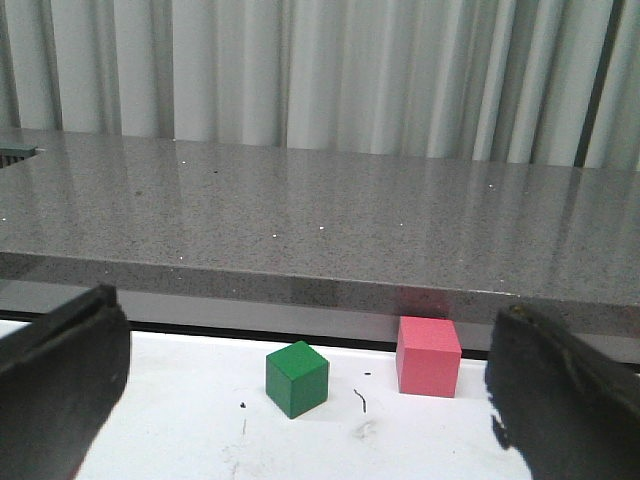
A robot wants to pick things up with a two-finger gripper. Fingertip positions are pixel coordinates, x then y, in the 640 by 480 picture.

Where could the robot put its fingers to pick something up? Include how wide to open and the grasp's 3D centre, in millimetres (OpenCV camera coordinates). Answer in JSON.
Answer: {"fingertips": [[259, 377], [335, 389]], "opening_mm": 82, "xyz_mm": [-25, 174, 518]}

